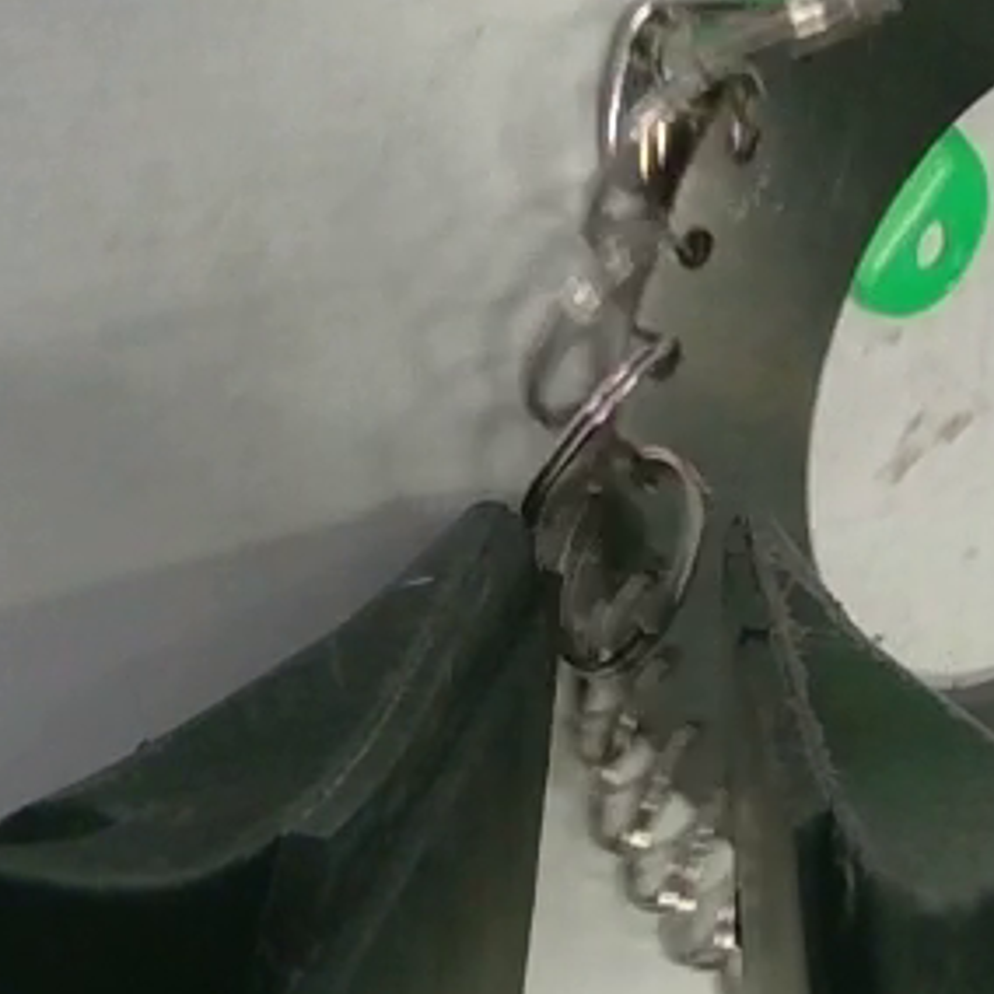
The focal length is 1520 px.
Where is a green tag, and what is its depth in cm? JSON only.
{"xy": [929, 232], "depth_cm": 17.6}
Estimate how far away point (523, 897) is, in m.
0.133
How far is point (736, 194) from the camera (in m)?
0.157
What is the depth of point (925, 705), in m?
0.094
